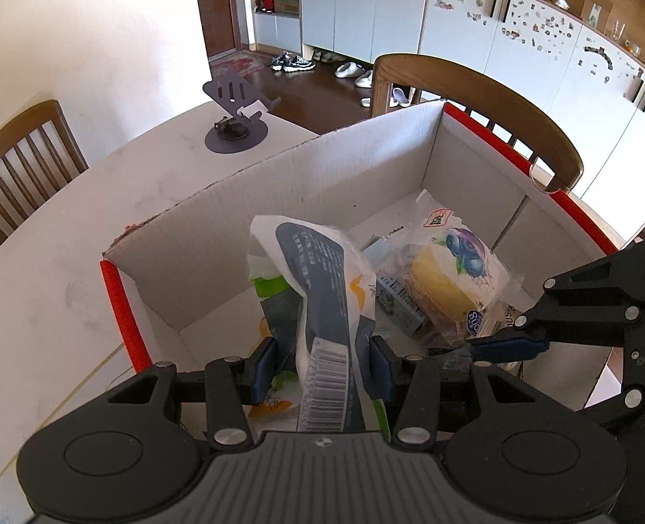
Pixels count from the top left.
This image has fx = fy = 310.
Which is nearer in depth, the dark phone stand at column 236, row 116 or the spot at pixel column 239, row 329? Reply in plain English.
The spot at pixel column 239, row 329 is nearer.
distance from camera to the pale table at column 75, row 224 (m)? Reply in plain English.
Its depth is about 0.295 m.
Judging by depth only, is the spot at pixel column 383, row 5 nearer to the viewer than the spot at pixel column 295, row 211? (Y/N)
N
